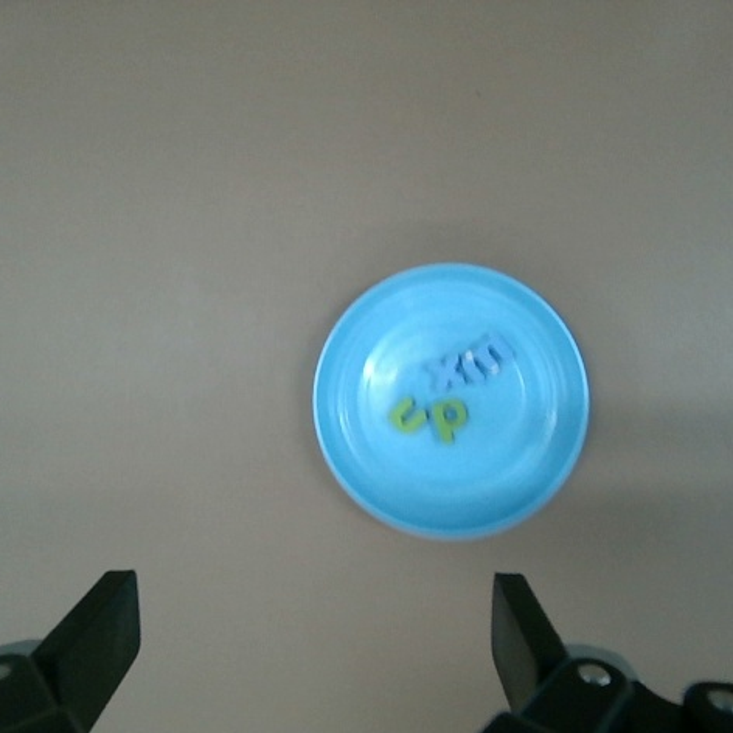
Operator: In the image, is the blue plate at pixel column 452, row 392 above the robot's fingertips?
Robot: yes
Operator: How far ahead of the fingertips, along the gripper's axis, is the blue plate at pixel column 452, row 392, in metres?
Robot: 0.297 m
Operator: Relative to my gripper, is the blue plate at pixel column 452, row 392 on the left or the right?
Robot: right
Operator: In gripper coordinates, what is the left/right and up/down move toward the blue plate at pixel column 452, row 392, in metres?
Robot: 0.085 m to the right and 0.027 m up
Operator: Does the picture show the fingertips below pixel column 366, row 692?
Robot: no
